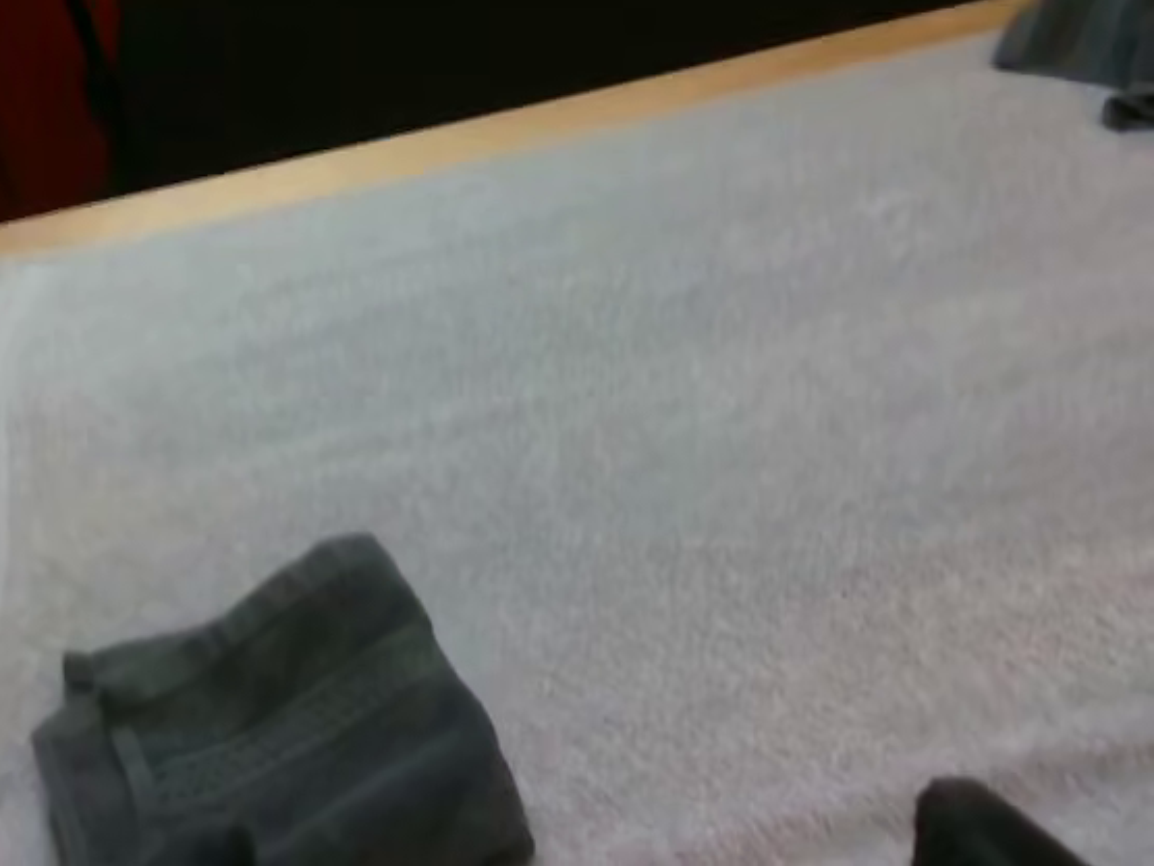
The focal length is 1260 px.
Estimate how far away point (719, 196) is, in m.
0.711
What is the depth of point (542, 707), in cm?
47.8
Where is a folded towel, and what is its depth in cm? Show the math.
Location: (272, 736)
Edges: (63, 702), (478, 702)
Apparent size = 478 - 63 = 415 px
Actual size ~ 16.6 cm
Depth = focal length * actual size / apparent size = 1260 * 16.6 / 415 = 50.4 cm
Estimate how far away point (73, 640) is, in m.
0.544
